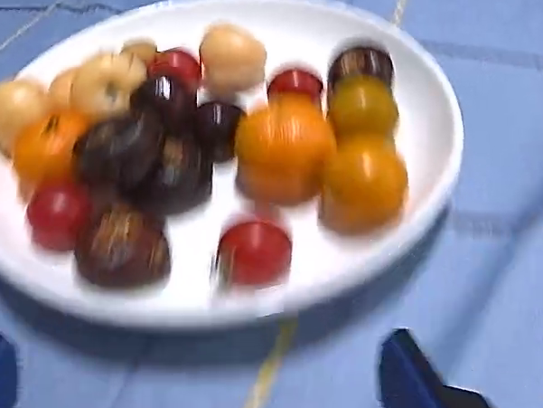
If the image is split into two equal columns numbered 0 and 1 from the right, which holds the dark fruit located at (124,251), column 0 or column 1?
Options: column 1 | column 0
column 1

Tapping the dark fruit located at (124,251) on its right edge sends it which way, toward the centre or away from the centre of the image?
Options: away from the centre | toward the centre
away from the centre

